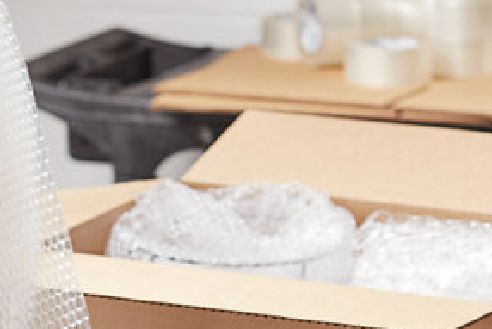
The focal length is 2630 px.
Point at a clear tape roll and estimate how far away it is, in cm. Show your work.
Location: (387, 62)
Edge pixels: (344, 62), (429, 61)
Size in the image = √((429 - 344)² + (62 - 61)²) = 85 px
True size ≈ 12.1 cm
Distance = focal length × true size / size in the image = 2630 × 12.1 / 85 = 374.4 cm
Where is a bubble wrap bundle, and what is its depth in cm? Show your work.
Location: (239, 229)
Edge pixels: (116, 223), (351, 236)
Size in the image = √((351 - 116)² + (236 - 223)²) = 235 px
True size ≈ 23.4 cm
Distance = focal length × true size / size in the image = 2630 × 23.4 / 235 = 261.9 cm
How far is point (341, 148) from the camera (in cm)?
271.8
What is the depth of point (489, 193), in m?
2.604
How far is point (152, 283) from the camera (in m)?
2.380
